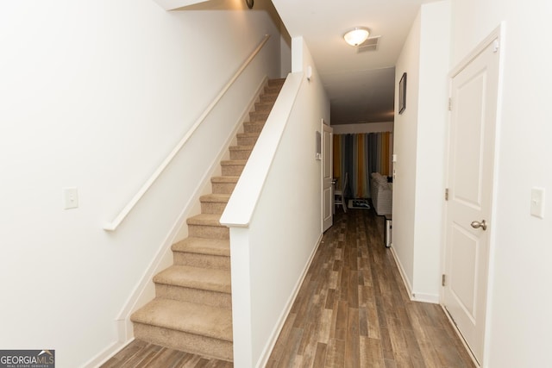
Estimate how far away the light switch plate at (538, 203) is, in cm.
110.1
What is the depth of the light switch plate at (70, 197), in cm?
148.9
